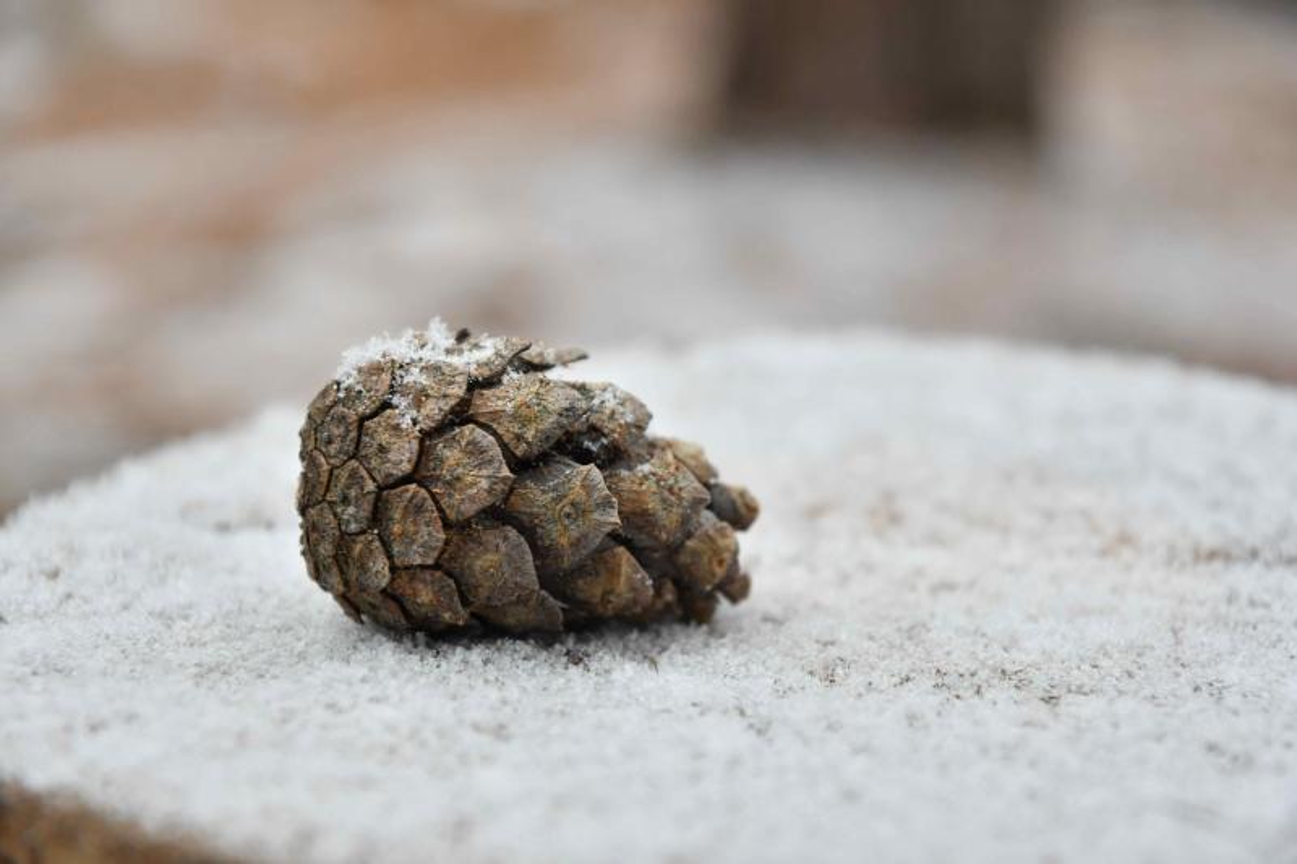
the pine cone at pixel [505, 493] width across - 3.0 cm
real length of the pine cone at pixel [505, 493] - 4.6 cm
